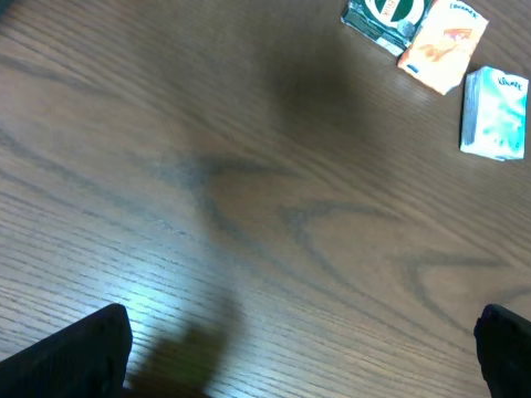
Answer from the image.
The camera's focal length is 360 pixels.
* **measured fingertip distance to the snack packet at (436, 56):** 28.2 cm
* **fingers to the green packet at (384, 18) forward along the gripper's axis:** 25.5 cm
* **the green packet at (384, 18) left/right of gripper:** right
